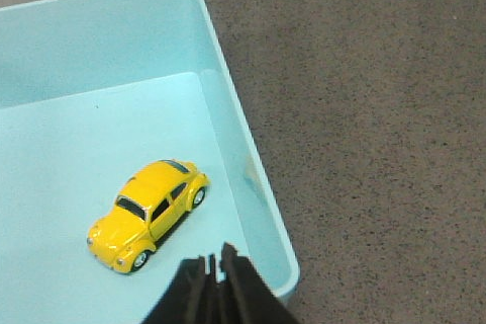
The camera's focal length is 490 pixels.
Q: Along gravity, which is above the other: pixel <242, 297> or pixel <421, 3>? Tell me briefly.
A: It's pixel <242, 297>.
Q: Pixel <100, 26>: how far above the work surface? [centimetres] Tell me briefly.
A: Its height is 7.5 cm.
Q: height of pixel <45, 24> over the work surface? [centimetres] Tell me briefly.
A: Its height is 8.7 cm.
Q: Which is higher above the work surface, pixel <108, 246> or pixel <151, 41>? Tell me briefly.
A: Pixel <151, 41> is higher.
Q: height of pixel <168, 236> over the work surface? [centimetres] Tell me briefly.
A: Its height is 0.0 cm.
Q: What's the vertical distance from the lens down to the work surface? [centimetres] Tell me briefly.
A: It's 32.1 cm up.
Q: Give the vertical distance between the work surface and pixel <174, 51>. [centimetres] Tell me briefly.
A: It's 3.3 cm up.
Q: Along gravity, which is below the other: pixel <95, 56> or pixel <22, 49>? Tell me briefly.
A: Pixel <95, 56> is lower.
